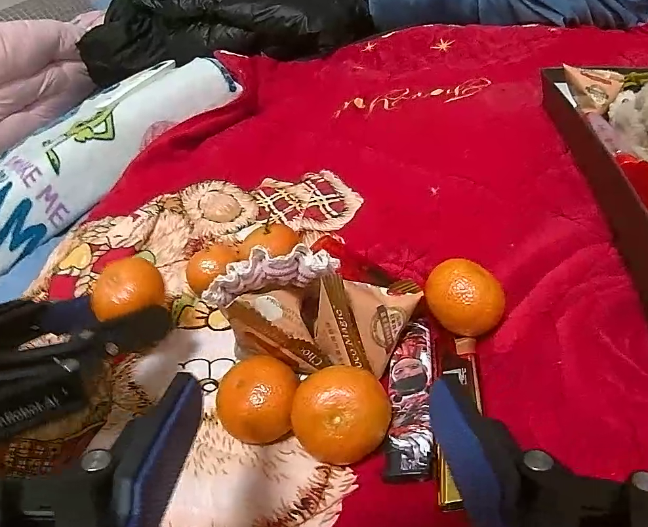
Seen from the camera, of the white printed pillow seen at (52, 177) and the red blanket seen at (445, 144) the further one is the white printed pillow.
Seen from the camera, of the point at (373, 235) and the dark box seen at (616, 197) the further one is the point at (373, 235).
Seen from the camera, of the point at (384, 191) and the purple crocheted scrunchie seen at (278, 266) the further one is the point at (384, 191).
Seen from the camera, of the point at (83, 247) and the point at (610, 262) the further one is the point at (83, 247).
Seen from the camera, of the point at (470, 386) and the point at (525, 300) the further one is the point at (525, 300).
